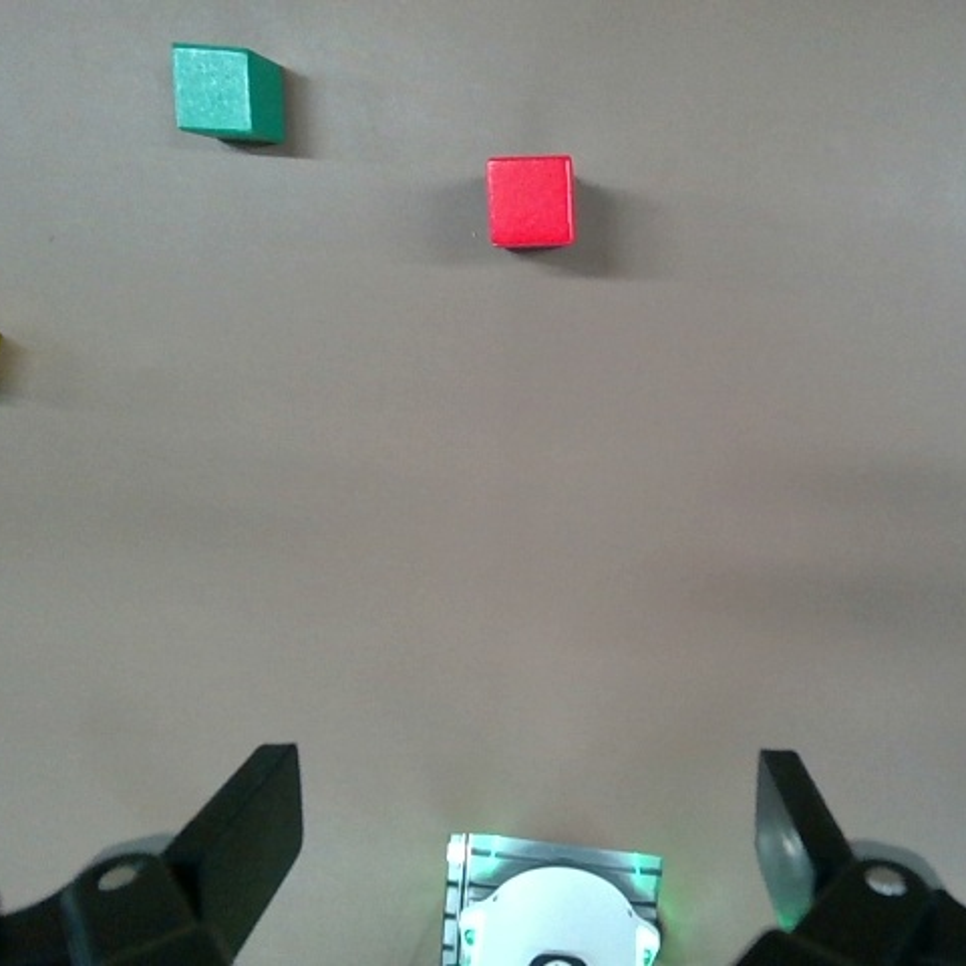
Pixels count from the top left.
If the green cube at 226,93 tows the red block at 532,200 behind it, which way is the pair heading in the image, right or left?
left
The arm sets a ruler down so it separates the green cube at 226,93 from the red block at 532,200. Which side of the ruler is the red block at 532,200 on in the image, left or right?
right
